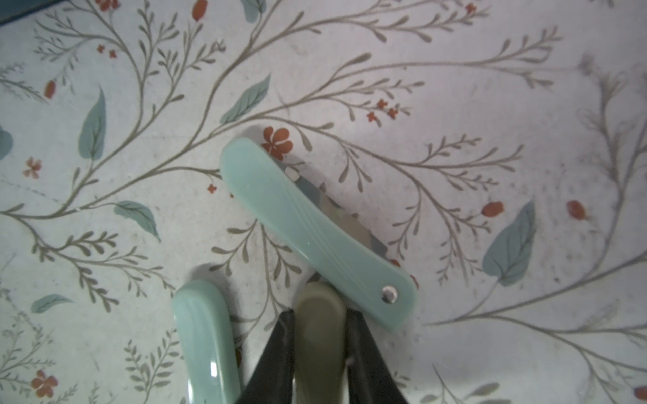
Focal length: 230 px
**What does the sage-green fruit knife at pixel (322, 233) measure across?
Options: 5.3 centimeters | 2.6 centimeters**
2.6 centimeters

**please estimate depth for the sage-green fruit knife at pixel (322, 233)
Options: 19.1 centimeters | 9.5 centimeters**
9.5 centimeters

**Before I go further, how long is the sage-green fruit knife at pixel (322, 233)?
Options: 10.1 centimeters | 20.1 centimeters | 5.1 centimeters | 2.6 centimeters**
10.1 centimeters

